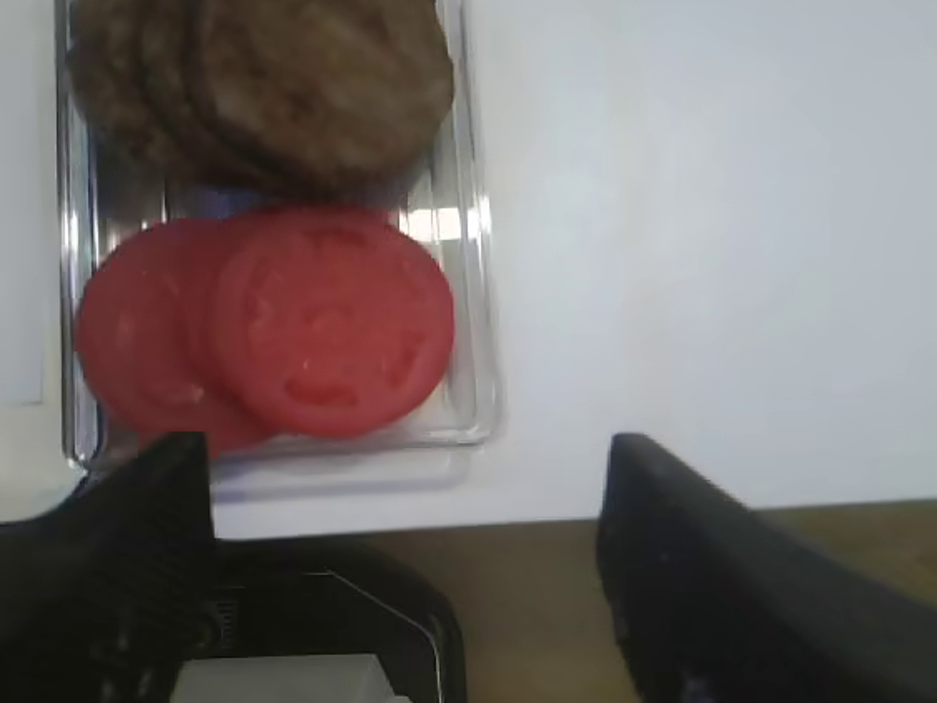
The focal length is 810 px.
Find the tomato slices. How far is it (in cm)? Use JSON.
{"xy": [273, 327], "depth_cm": 25.8}
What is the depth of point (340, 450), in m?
0.289
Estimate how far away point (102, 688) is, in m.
0.083
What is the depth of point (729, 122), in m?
0.297
